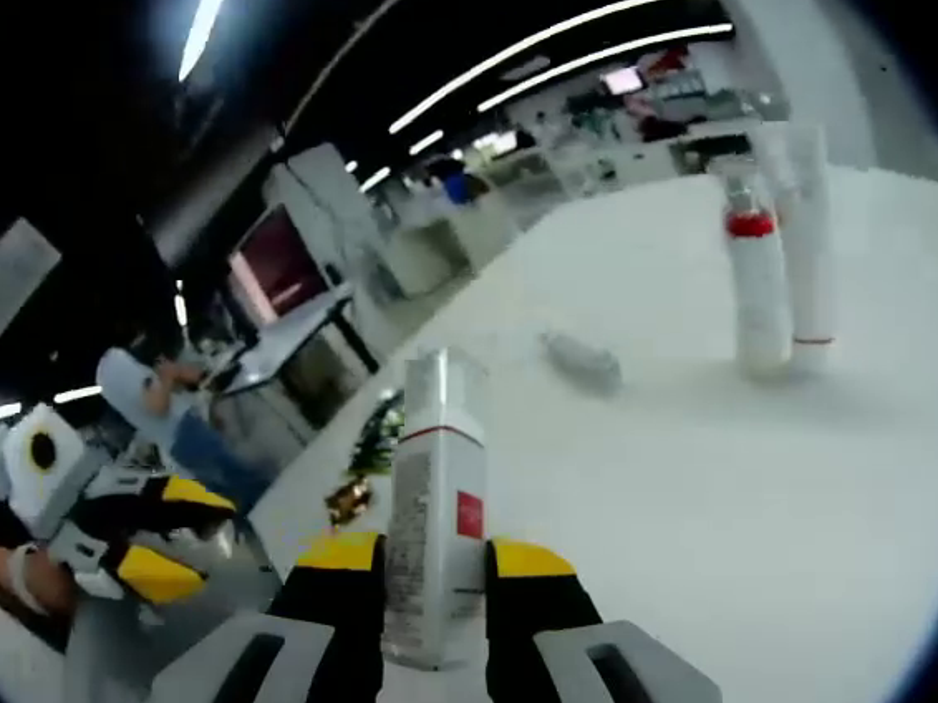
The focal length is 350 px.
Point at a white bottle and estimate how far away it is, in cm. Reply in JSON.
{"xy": [438, 460], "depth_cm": 11.1}
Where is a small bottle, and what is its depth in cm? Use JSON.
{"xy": [584, 360], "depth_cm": 29.8}
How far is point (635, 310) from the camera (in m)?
0.356
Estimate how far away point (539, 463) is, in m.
0.269
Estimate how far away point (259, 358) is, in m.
0.675
